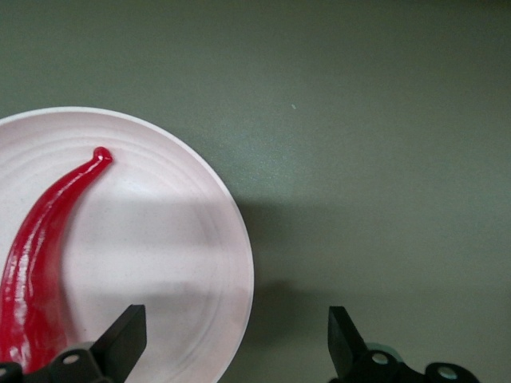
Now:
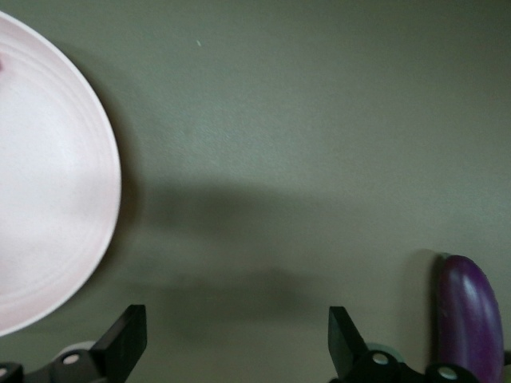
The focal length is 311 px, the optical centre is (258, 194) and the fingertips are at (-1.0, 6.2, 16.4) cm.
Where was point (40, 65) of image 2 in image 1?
[152, 153]
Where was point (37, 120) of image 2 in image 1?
[151, 206]
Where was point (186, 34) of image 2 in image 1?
[281, 102]
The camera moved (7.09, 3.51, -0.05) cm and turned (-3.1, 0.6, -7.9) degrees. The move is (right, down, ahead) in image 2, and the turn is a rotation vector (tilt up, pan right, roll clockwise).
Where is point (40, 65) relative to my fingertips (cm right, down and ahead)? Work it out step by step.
Match in image 1: (152, 153)
Lens distortion: small
With the camera's turn undone = (152, 153) rotated by (3.1, -0.6, 7.9) degrees = (155, 121)
Shift in x = 155 - 40 = 115 px
Pixels from centre = 155 - 258 = -103 px
Depth = (focal length * move right - pixels from centre * move ahead) / shift = (311 * 7.09 - (-103) * (-0.05)) / 115 = (2204.99 - 5.15) / 115 = 2199.84 / 115 = 19.1 cm
Right of the camera: about -13.6 cm
Down from the camera: about -8.1 cm
From the fingertips = (right, down, depth) - fingertips = (-13.6, -8.1, 19.1) - (-1.0, 6.2, 16.4) = (-12.6, -14.3, 2.7) cm
Between the fingers? no
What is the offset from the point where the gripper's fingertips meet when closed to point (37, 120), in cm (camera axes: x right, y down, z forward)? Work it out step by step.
Match in image 1: (151, 206)
Lens distortion: small
With the camera's turn undone = (151, 206) rotated by (3.1, -0.6, 7.9) degrees = (148, 174)
Shift in x = 148 - 37 = 111 px
Pixels from centre = 148 - 258 = -110 px
Depth = (focal length * move right - pixels from centre * move ahead) / shift = (311 * 7.09 - (-110) * (-0.05)) / 111 = (2204.99 - 5.5) / 111 = 2199.49 / 111 = 19.8 cm
Right of the camera: about -14.3 cm
Down from the camera: about -4.8 cm
From the fingertips = (right, down, depth) - fingertips = (-14.3, -4.8, 19.8) - (-1.0, 6.2, 16.4) = (-13.3, -11.0, 3.4) cm
Between the fingers? no
